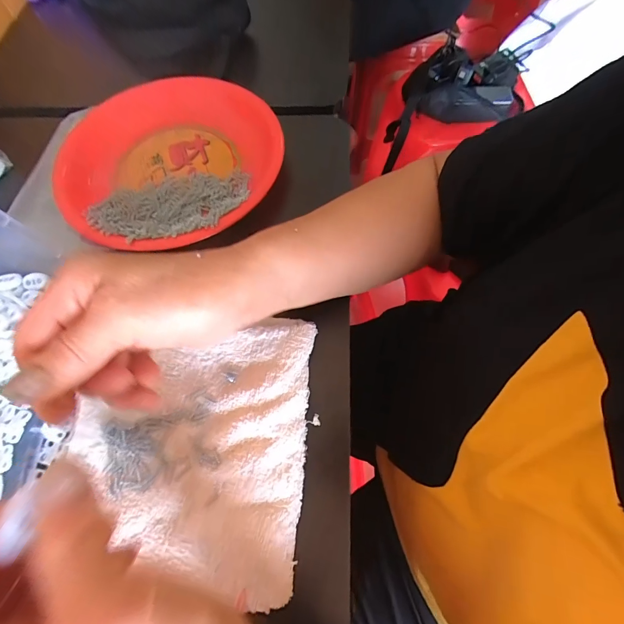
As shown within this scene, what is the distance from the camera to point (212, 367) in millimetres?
271

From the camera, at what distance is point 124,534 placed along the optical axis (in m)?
0.229

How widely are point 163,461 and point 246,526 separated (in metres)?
0.074

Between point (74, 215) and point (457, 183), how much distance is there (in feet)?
1.161

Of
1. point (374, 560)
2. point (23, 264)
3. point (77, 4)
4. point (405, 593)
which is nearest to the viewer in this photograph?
point (23, 264)

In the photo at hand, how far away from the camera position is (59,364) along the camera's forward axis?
16.4 centimetres

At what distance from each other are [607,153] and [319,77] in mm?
956

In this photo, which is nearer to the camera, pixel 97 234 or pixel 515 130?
pixel 515 130

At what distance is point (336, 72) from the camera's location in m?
0.967

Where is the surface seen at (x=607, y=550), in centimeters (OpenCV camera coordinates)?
(13.4, 10.8, 15.7)

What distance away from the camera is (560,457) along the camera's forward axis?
178mm

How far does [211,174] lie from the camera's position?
0.364m

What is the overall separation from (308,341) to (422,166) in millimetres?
180

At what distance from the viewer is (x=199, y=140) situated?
0.385 m

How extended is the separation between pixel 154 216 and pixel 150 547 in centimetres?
27.7

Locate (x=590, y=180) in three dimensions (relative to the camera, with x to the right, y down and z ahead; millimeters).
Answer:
(214, -101, 266)

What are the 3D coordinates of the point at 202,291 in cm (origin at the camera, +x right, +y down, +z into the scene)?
(-5.8, -1.1, 18.4)

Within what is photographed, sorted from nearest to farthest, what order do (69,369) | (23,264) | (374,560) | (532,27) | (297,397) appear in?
(69,369)
(297,397)
(23,264)
(374,560)
(532,27)

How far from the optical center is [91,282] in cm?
17.0

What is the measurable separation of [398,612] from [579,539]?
26.1 centimetres

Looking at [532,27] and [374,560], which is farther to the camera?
[532,27]

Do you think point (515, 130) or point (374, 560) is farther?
point (374, 560)

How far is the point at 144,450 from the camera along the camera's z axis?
9.56 inches
